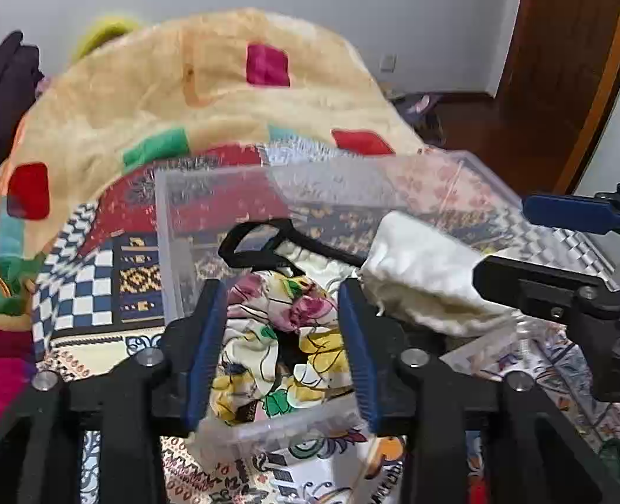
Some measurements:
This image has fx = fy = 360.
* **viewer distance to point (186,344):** 88 millimetres
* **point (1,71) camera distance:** 465 millimetres
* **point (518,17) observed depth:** 1556 millimetres
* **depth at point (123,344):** 203 millimetres
